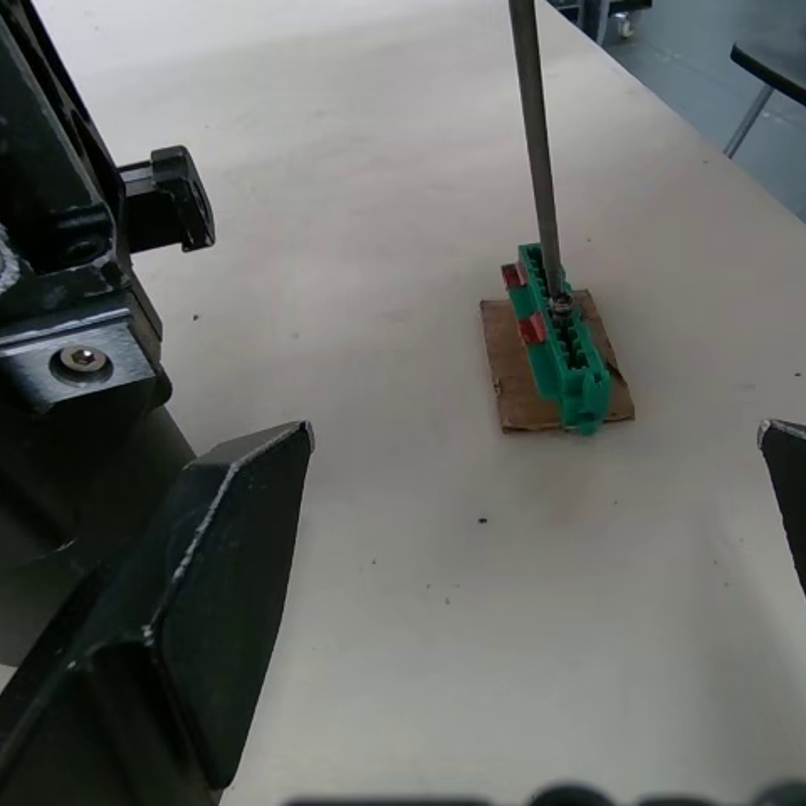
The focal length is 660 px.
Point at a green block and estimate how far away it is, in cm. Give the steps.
Position in the image: (571, 370)
Endpoints: (528, 353), (586, 326)
Size in pixels = sqrt((586 - 528)**2 + (353 - 326)**2) = 64 px
Physical size ~ 1.3 cm
Depth = focal length * physical size / size in pixels = 660 * 1.3 / 64 = 13.4 cm
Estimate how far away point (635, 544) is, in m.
0.119
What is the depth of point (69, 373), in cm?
7.1
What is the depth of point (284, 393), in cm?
14.4
